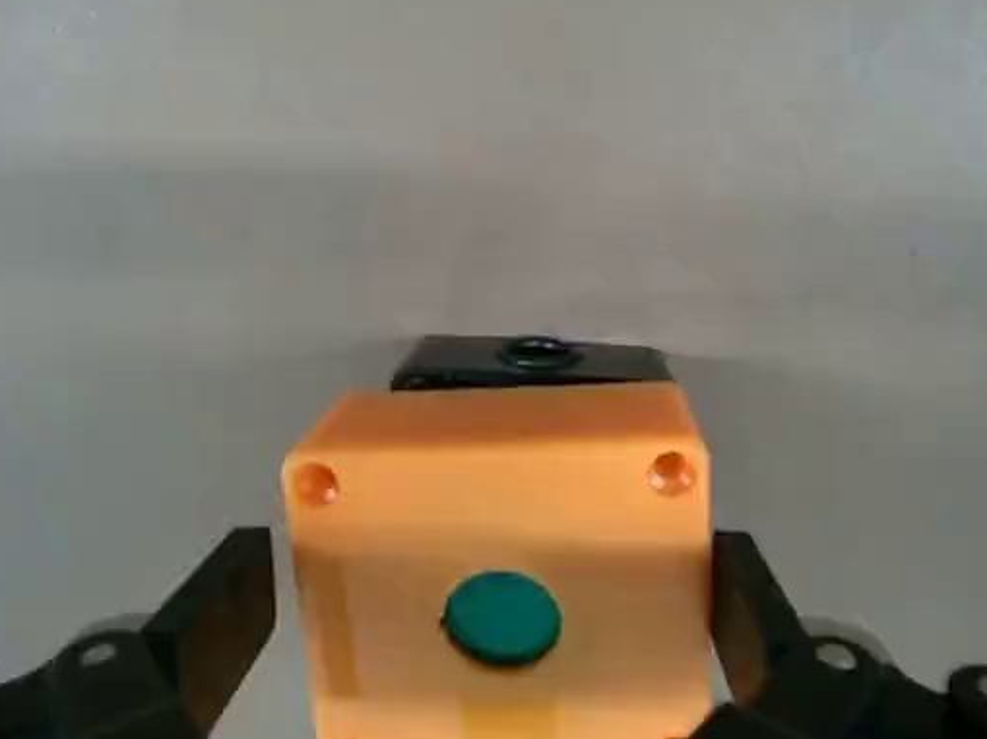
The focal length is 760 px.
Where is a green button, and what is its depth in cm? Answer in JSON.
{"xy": [501, 617], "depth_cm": 13.4}
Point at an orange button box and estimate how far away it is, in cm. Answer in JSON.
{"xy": [501, 567], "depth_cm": 13.2}
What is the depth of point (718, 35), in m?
0.192
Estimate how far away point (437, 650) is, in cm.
13.6
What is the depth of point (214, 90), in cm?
20.0
